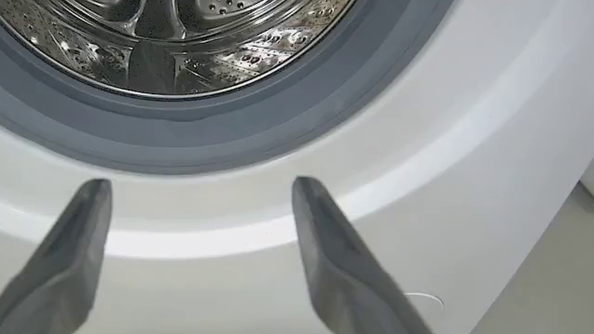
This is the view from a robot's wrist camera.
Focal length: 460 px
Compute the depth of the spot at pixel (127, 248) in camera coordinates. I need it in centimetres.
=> 37.1 cm, roughly.
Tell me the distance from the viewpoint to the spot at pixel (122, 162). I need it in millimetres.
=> Its depth is about 327 mm.
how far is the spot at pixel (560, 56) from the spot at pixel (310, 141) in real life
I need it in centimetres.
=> About 16.5 cm, straight-line.
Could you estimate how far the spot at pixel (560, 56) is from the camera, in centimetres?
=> The spot at pixel (560, 56) sits about 31.5 cm away.
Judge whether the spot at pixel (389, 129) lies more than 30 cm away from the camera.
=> yes
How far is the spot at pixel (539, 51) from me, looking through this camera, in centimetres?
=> Maybe 32.2 cm.
